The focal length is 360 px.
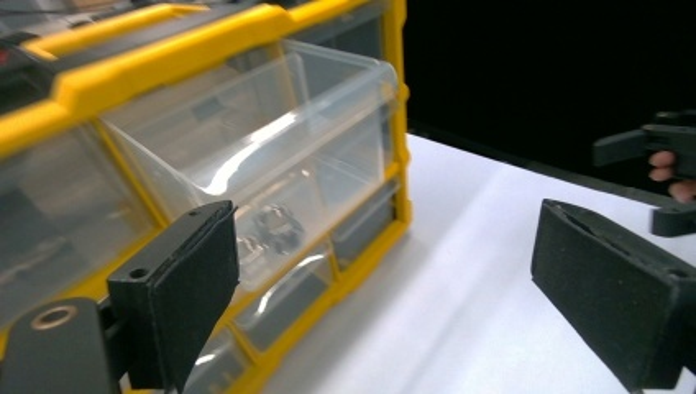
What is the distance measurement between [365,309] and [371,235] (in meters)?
0.088

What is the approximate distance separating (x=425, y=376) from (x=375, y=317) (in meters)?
0.080

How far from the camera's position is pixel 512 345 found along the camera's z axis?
1.149 ft

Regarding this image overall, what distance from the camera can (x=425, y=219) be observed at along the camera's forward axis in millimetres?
497

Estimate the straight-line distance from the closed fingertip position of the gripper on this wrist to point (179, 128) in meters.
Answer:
0.139

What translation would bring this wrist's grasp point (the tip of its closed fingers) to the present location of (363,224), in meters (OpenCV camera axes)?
(0.009, 0.026, 0.303)

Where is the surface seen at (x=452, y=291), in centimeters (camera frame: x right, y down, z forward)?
(12.0, 10.9, 40.5)

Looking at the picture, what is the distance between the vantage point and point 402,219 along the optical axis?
46.2cm

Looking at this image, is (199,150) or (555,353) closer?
(199,150)

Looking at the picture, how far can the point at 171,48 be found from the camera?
186 millimetres

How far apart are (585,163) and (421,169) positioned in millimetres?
864

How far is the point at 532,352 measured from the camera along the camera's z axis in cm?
34.2

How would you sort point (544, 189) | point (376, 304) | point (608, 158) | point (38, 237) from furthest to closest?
point (544, 189)
point (376, 304)
point (608, 158)
point (38, 237)

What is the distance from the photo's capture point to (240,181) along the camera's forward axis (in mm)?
135

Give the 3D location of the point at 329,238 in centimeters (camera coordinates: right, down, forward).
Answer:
(-1.8, 4.2, 35.1)

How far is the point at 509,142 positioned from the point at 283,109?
1229 mm

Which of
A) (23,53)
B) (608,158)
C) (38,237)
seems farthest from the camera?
(608,158)

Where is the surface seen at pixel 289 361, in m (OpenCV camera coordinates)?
(-0.059, 0.172, 0.367)

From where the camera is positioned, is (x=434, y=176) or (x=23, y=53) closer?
(x=23, y=53)

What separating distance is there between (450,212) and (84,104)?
435 mm

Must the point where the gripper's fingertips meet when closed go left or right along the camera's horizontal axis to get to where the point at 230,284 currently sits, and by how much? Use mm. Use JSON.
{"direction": "left", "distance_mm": 42}

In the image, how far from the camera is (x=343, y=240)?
394mm

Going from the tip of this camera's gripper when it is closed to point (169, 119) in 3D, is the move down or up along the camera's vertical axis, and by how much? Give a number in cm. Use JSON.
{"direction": "up", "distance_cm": 4.8}

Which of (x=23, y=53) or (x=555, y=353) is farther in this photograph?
(x=555, y=353)

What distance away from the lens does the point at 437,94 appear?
52.45 inches

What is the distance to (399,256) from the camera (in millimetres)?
453

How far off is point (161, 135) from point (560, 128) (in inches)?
48.49
